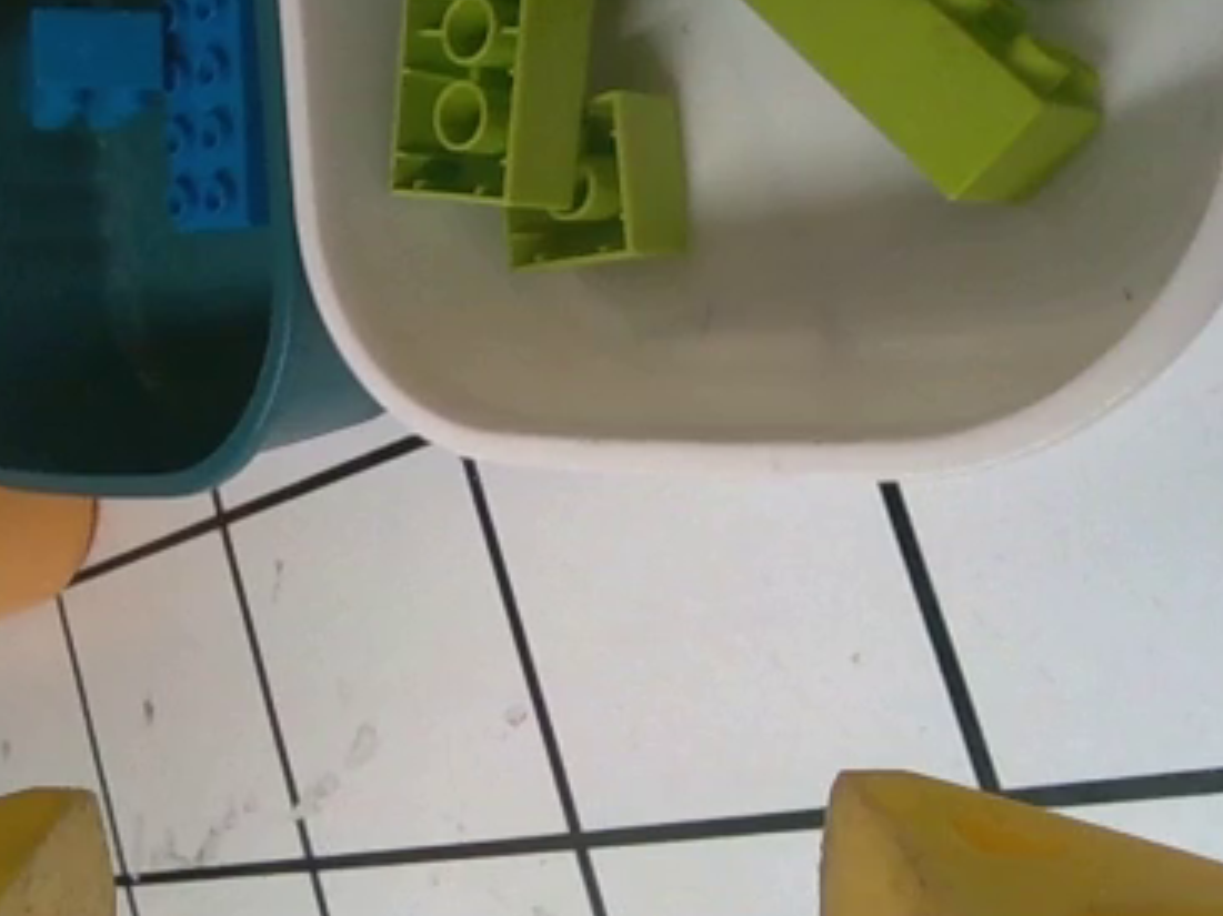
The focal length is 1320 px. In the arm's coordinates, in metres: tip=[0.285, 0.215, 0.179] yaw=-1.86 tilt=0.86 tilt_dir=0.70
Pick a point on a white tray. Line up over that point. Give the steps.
White tray: pixel (801, 321)
Going straight down, the gripper lands at: (1177, 540)
Offset right in the picture ~ -0.065 m
Offset up in the picture ~ 0.036 m
Picture right, in the arm's axes = (cos(yaw), sin(yaw)) = (cos(-1.86), sin(-1.86)) = (-0.285, -0.958)
Picture up, in the arm's axes = (-sin(yaw), cos(yaw)) = (0.958, -0.285)
Move = offset right * picture right + offset up * picture up = -0.065 * (-0.285, -0.958) + 0.036 * (0.958, -0.285) = (0.053, 0.052) m
New position = tip + move = (0.285, 0.215) + (0.053, 0.052) = (0.338, 0.267) m
Length of the move = sqrt(0.053**2 + 0.052**2) = 0.074 m
Already lined up (within 0.02 m)? 0.074 >= 0.02, so no
